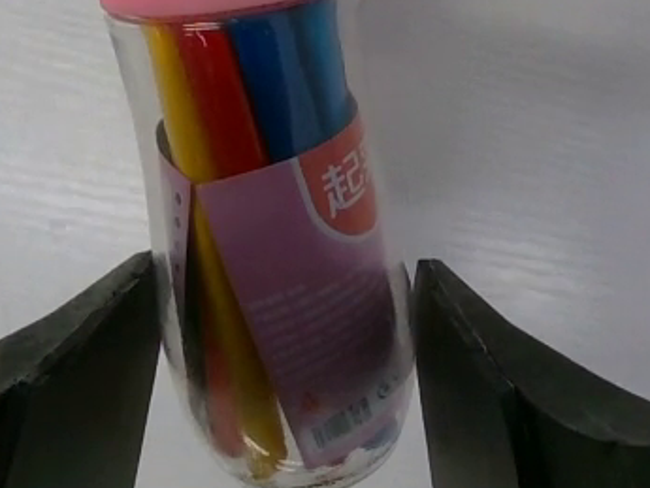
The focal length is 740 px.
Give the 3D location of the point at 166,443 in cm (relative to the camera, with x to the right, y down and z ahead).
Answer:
(-5.3, 6.6, 25.2)

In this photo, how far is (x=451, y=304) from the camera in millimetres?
117

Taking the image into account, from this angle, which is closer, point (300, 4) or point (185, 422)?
point (300, 4)

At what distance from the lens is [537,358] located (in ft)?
0.310

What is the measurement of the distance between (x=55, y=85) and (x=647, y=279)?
0.582 feet

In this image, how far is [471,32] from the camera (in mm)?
188

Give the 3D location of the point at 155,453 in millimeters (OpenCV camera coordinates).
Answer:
(-57, 70, 254)

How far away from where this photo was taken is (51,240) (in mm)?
220

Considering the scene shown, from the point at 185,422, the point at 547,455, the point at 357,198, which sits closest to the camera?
the point at 547,455

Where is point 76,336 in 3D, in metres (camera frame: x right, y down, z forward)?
(-0.034, 0.012, 0.100)

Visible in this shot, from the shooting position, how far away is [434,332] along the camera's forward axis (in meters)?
0.127

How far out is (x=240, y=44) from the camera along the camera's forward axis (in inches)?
4.26

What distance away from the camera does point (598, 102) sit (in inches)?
7.67

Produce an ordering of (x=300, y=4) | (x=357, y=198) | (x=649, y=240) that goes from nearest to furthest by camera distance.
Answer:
(x=300, y=4) → (x=357, y=198) → (x=649, y=240)

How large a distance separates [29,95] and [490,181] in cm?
13.0

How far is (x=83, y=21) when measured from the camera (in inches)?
7.48

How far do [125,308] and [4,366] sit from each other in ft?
0.108

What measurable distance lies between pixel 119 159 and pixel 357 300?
4.09 inches

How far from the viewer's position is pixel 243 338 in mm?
128

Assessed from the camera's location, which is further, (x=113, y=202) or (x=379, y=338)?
(x=113, y=202)

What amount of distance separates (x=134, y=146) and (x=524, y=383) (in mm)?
148

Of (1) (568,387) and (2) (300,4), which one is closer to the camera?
(1) (568,387)
